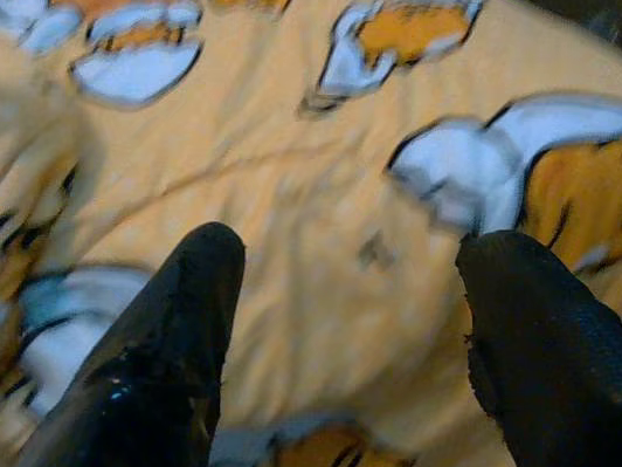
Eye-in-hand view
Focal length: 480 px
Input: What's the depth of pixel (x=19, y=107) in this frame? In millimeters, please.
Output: Estimated at 305 mm.
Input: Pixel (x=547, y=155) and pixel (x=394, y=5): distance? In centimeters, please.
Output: Roughly 24.6 cm.
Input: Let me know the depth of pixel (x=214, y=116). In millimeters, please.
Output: I'd say 386 mm.
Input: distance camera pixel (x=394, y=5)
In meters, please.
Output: Depth: 0.488 m.
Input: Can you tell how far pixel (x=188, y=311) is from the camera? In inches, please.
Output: Somewhere near 2.8 in.
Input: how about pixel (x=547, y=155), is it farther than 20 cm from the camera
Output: yes
